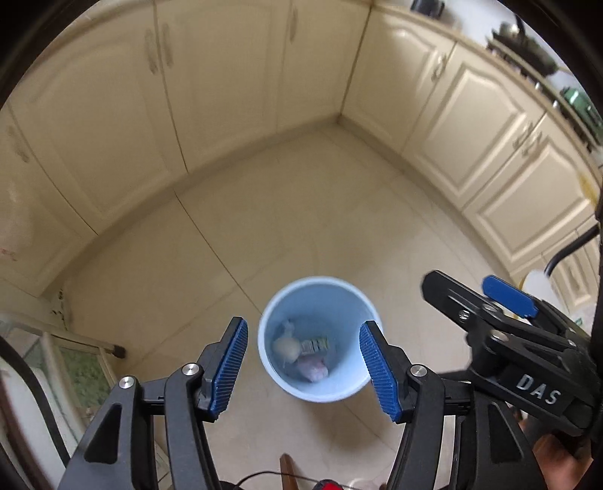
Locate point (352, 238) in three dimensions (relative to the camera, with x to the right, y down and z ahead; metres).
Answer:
(0.161, -0.084, 0.756)

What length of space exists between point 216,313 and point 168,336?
0.155 metres

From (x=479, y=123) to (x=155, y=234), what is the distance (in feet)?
4.042

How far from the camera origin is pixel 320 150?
0.940 meters

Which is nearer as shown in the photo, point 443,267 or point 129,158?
point 129,158

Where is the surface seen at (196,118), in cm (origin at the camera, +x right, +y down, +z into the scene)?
(-34.8, -47.7, 60.4)

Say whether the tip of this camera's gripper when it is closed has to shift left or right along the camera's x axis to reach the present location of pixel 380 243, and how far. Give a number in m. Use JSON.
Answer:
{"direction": "right", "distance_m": 0.262}

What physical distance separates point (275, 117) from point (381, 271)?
73.0 centimetres

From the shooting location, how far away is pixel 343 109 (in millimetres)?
1054

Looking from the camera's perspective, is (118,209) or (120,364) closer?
(120,364)

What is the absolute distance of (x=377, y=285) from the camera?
0.693 meters

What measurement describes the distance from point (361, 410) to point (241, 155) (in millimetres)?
994

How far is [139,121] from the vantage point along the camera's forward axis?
46.3cm

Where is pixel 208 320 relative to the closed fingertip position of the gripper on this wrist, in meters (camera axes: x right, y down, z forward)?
(-0.252, 0.115, 0.449)

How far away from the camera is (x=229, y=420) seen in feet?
1.592

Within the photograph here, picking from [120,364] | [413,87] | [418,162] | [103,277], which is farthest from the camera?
[418,162]

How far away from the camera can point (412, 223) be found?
2.738 ft

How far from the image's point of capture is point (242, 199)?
2.505 feet

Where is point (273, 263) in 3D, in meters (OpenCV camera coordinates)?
(-0.085, -0.001, 0.676)

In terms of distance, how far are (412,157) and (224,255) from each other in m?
0.935

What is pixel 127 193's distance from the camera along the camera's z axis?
0.614 metres

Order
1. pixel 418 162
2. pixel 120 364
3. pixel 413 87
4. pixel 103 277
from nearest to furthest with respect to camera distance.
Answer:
pixel 120 364 → pixel 103 277 → pixel 413 87 → pixel 418 162

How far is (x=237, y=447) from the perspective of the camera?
0.458 m

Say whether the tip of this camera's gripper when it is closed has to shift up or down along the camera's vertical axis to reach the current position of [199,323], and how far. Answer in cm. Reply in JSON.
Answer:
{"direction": "down", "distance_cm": 12.4}

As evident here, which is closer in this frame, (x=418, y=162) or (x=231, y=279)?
(x=231, y=279)

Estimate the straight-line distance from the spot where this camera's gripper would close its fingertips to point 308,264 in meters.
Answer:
0.561

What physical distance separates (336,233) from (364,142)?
608 mm
